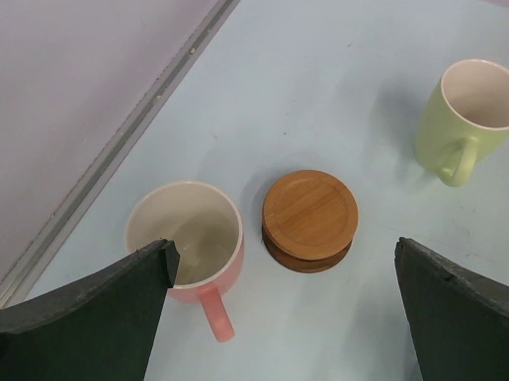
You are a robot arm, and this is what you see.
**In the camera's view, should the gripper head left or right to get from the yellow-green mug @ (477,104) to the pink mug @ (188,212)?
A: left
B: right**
A

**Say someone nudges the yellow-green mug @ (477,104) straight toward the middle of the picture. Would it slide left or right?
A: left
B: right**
A

